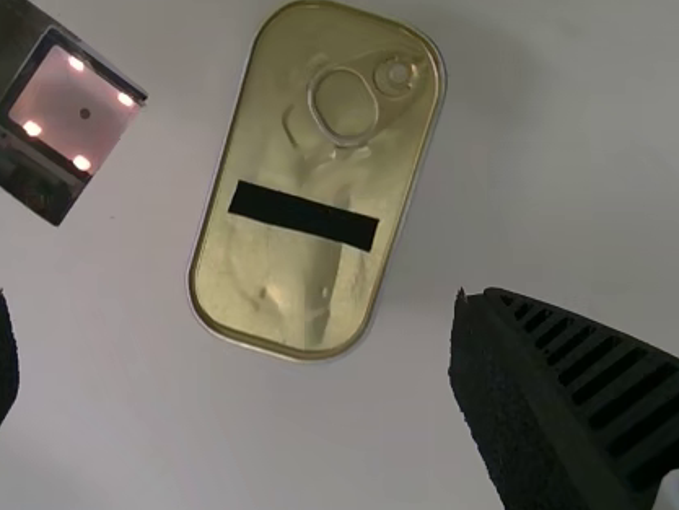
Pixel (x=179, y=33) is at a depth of 22.0 cm.
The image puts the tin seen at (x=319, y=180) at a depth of 18.4 cm.
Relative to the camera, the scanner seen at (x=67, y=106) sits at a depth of 22.0 cm.
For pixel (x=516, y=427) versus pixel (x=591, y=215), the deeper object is pixel (x=591, y=215).
